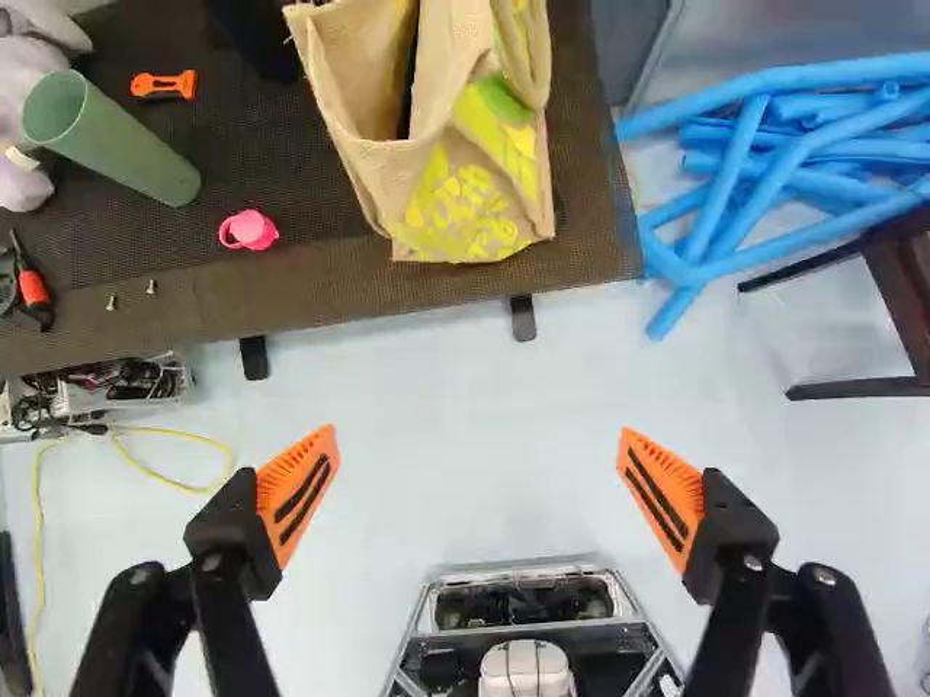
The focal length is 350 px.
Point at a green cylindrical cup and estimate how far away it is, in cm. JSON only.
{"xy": [98, 134], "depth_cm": 36.2}
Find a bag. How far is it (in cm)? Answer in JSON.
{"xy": [459, 192], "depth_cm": 30.3}
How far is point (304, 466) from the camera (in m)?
0.14
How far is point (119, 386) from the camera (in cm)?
92.9
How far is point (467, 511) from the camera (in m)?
1.07
